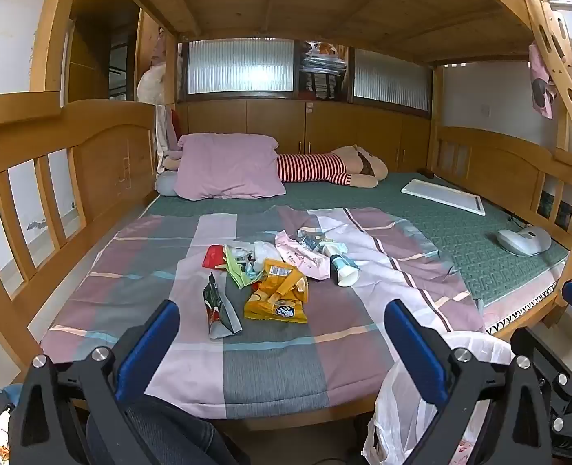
**Question:** is the spot at pixel (119, 296) nearer to camera compared to the spot at pixel (259, 110)
A. No B. Yes
**Answer:** B

**Question:** is the spot at pixel (396, 114) nearer to camera compared to the spot at pixel (482, 183)
A. Yes B. No
**Answer:** B

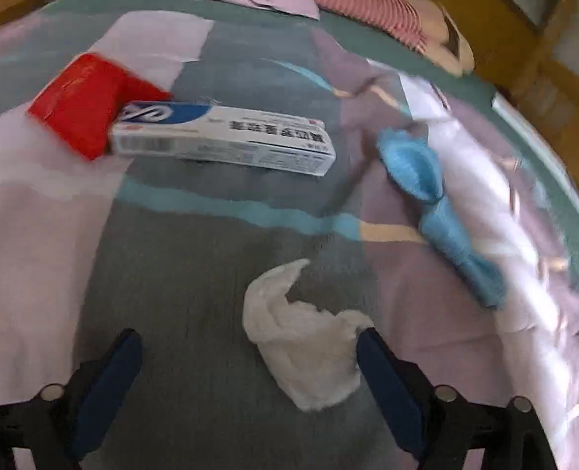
**Question:** is the spot at pixel (78, 355) nearer to camera compared to the spot at pixel (88, 70)
A. No B. Yes
**Answer:** B

**Question:** is the spot at pixel (302, 377) nearer to camera compared to the spot at pixel (336, 233)
A. No B. Yes
**Answer:** B

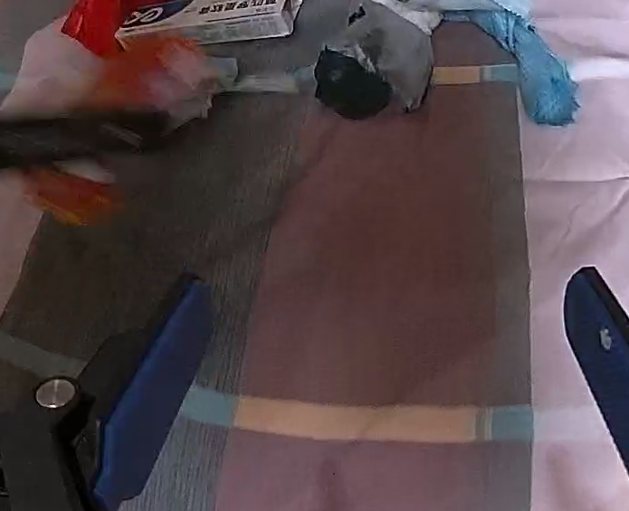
**Question:** is the spot at pixel (401, 452) nearer to camera compared to the spot at pixel (157, 20)
A. Yes B. No
**Answer:** A

**Question:** is the spot at pixel (465, 3) nearer to camera compared to the spot at pixel (443, 440)
A. Yes B. No
**Answer:** B

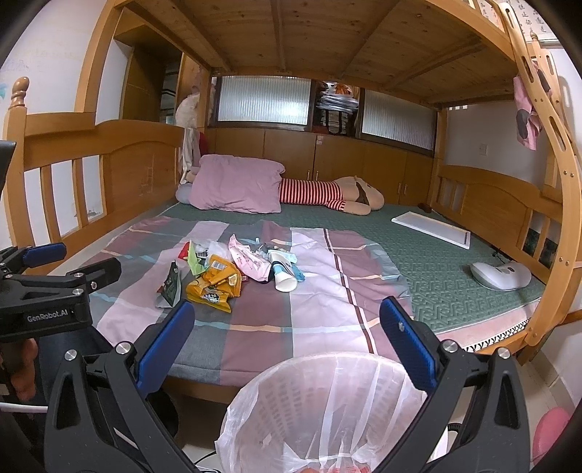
**Question:** is the spot at pixel (111, 183) nearer to camera compared to the spot at pixel (227, 94)
A. Yes B. No
**Answer:** A

**Question:** is the spot at pixel (290, 209) nearer to camera compared to the spot at pixel (398, 127)
A. No B. Yes
**Answer:** B

